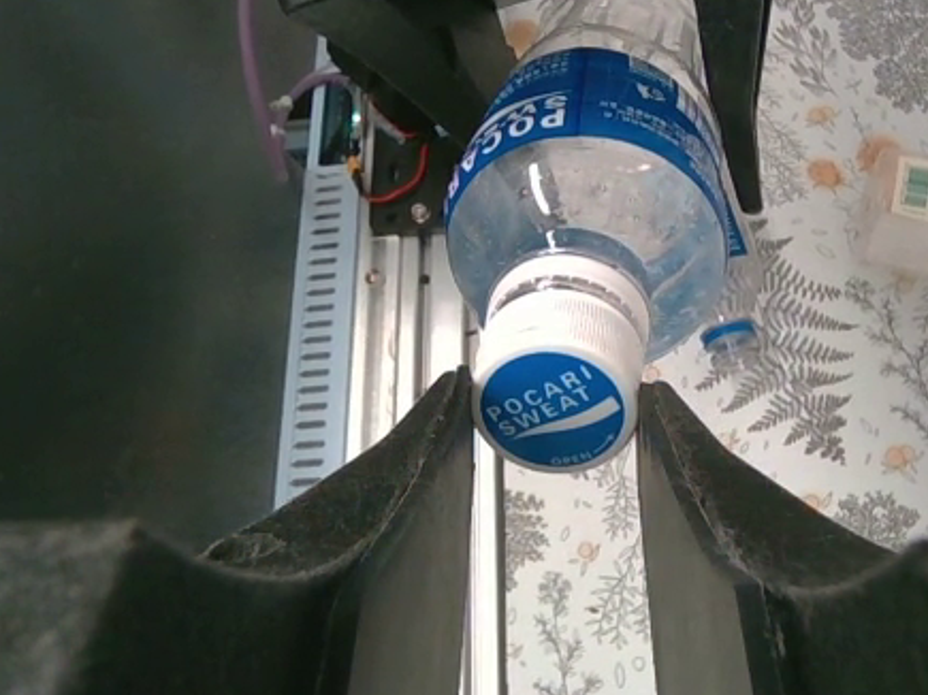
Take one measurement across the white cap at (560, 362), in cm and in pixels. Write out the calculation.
True size ≈ 2.8 cm
Opposite edges: (479, 351), (640, 374)
Apparent size = √((640 - 479)² + (374 - 351)²) = 163 px
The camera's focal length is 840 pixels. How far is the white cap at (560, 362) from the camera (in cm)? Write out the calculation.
Distance = focal length × true size / apparent size = 840 × 2.8 / 163 = 14.4 cm
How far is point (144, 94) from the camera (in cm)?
62.2
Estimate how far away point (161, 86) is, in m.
0.624
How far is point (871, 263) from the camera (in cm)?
50.7
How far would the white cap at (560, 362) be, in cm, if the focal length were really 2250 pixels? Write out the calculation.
Distance = focal length × true size / apparent size = 2250 × 2.8 / 163 = 38.7 cm
